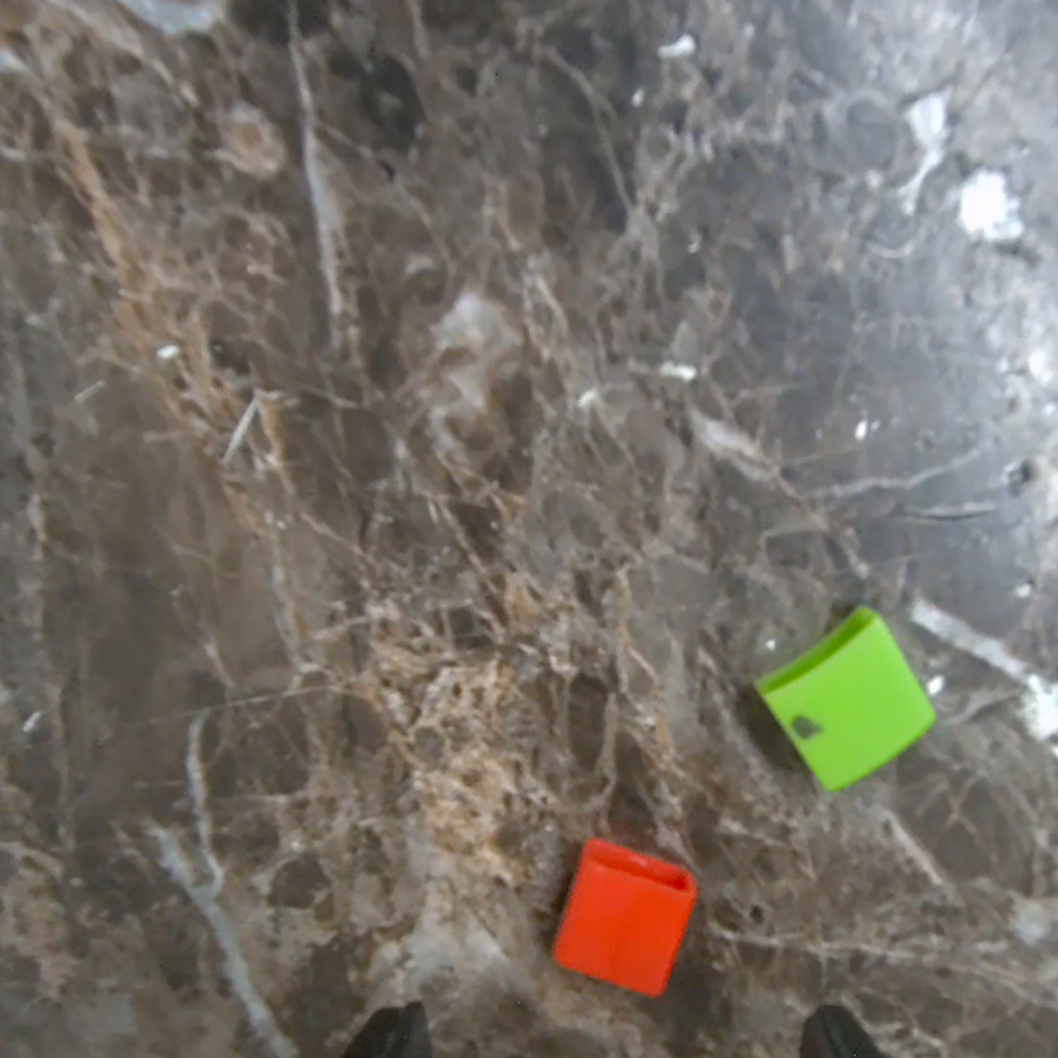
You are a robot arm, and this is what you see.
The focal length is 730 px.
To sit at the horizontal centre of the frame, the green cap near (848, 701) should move left.
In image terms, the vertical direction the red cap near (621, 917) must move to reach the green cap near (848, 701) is up.
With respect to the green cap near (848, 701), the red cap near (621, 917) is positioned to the left in the frame.
